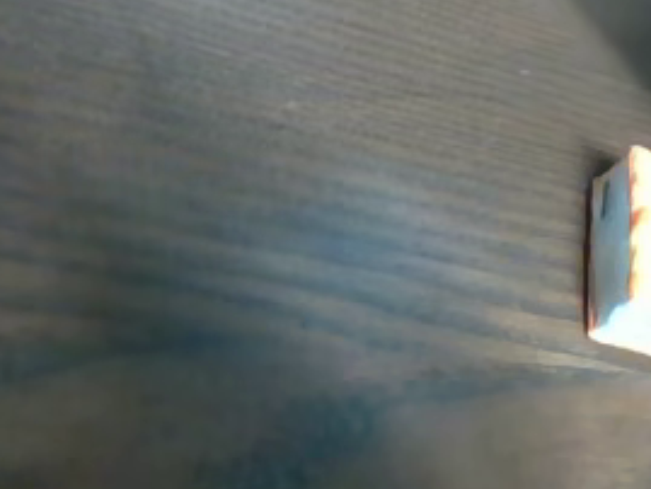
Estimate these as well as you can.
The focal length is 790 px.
- pixel <32, 114> camera distance: 19.6 centimetres
- pixel <163, 85> range from camera: 20.7 centimetres
- pixel <499, 231> depth value: 21.5 centimetres
- dist pixel <32, 114> to pixel <102, 27>: 3.0 centimetres
